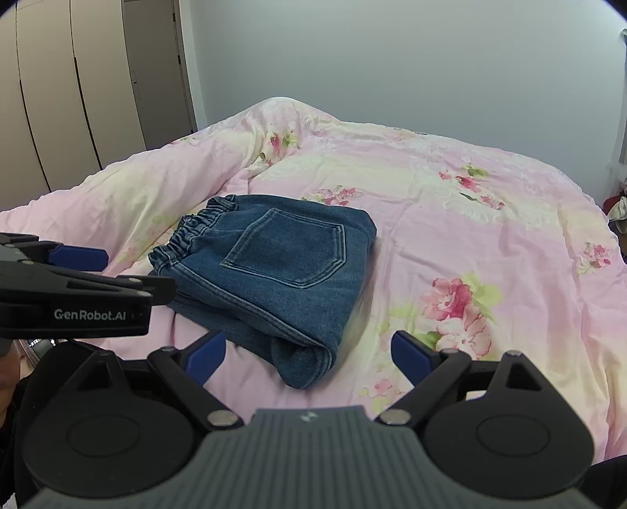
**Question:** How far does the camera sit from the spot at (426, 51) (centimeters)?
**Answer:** That's 138.7 cm.

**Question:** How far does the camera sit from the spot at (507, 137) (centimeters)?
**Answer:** That's 143.8 cm.

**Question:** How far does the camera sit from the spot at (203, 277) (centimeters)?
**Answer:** That's 34.1 cm.

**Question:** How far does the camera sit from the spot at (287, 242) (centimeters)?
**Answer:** That's 39.2 cm.

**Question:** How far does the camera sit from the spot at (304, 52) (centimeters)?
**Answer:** That's 180.7 cm.

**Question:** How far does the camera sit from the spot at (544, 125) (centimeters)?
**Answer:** That's 124.1 cm.

